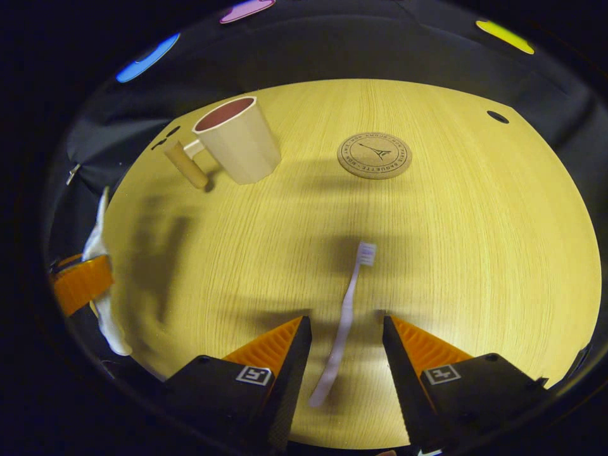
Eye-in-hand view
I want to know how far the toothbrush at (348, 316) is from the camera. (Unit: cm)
15.1
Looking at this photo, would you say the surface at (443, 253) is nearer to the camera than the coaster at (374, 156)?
yes
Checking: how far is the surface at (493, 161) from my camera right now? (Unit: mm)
181
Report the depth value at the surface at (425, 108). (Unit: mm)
254
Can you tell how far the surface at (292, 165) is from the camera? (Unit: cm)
24.6
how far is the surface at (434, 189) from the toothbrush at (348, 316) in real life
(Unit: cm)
17.5
